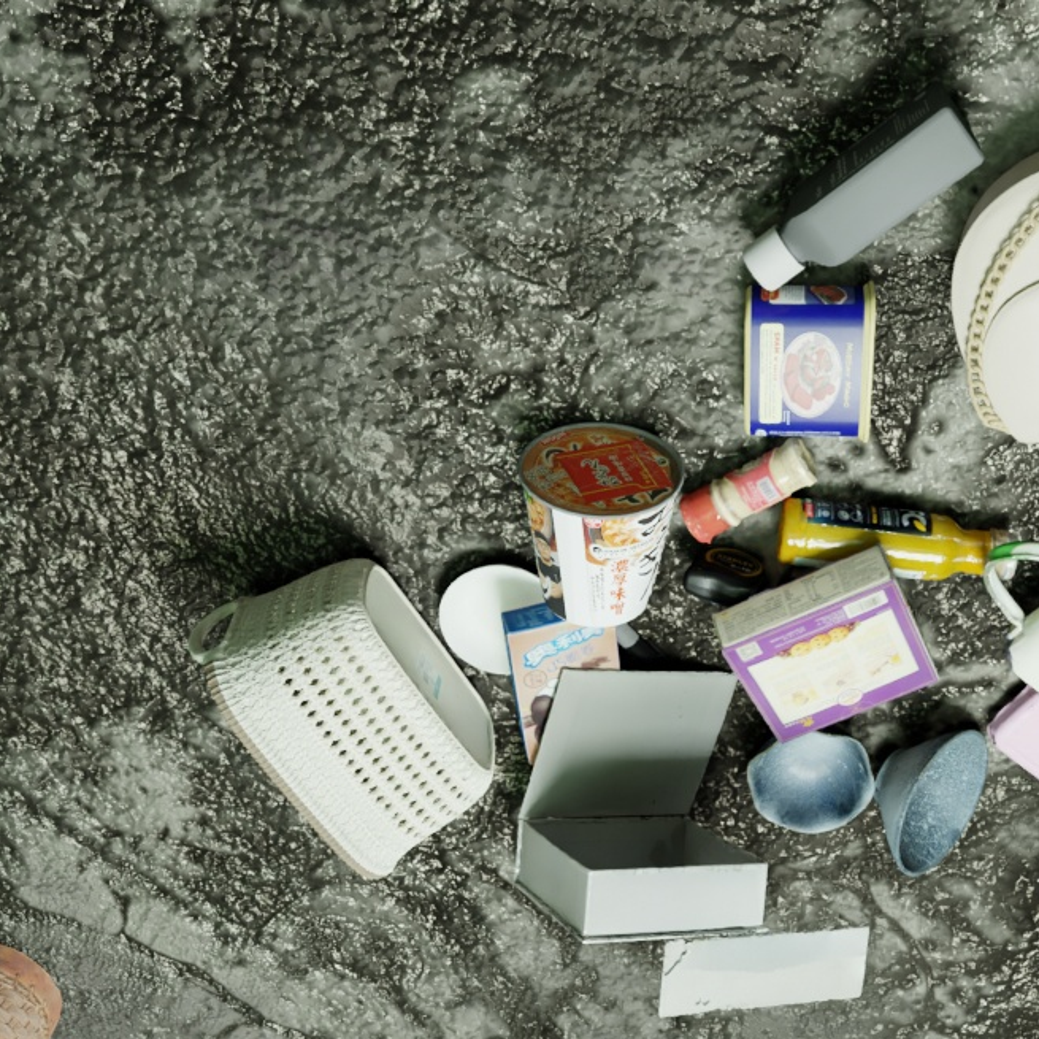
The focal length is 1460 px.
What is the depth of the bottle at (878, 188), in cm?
100.1
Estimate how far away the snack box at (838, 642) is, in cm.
115.5
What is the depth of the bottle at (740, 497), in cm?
113.6
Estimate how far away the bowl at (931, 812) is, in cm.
125.6
